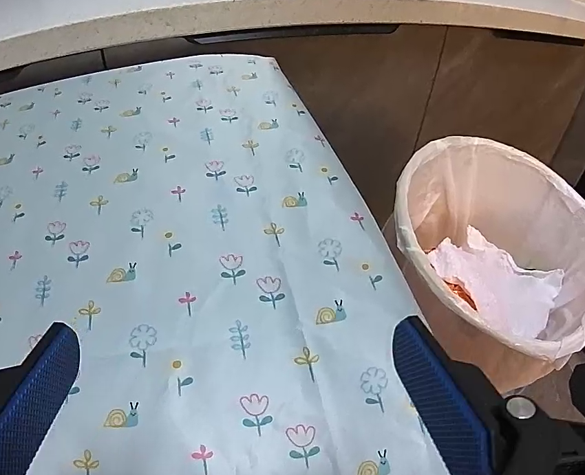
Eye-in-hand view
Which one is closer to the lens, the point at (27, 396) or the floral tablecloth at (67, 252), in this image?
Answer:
point at (27, 396)
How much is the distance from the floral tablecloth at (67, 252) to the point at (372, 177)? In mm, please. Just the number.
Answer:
615
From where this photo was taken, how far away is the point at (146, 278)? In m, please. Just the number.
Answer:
0.263
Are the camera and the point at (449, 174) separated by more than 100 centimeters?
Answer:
nope
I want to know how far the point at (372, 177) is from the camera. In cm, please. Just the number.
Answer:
78.5
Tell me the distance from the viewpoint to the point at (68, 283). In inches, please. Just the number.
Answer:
10.0
